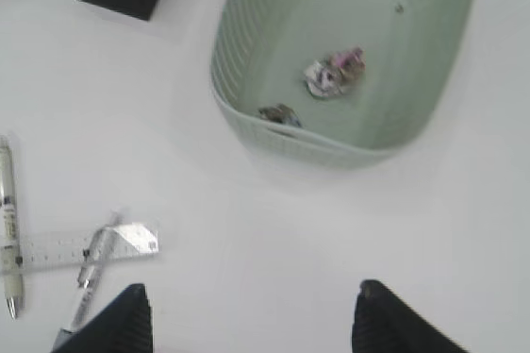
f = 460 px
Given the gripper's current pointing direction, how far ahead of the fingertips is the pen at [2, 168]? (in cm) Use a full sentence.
The fingertips would draw even with the pen at [2, 168] after a forward move of 25.7 centimeters.
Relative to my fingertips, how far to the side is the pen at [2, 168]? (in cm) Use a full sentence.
For the fingers to line up with the pen at [2, 168], the hand should shift 19.4 centimeters to the left.
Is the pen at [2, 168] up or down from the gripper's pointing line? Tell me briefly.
You'd move down.
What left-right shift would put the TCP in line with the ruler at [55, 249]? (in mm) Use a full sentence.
The left-right offset of the ruler at [55, 249] with respect to the end effector is 145 millimeters to the left.
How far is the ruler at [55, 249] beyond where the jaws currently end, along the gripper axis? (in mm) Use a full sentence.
For the fingertips to be even with the ruler at [55, 249], the arm must advance 212 millimeters.
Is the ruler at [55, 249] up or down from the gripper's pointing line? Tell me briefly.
The gripper should go down.
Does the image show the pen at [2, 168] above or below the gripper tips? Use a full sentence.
The pen at [2, 168] appears above the gripper tips in the image.
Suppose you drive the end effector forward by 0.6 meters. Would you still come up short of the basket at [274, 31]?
No
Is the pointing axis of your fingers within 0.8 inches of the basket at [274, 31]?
No
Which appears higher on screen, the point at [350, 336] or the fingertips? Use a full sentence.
In the image, the fingertips appear higher than the point at [350, 336].
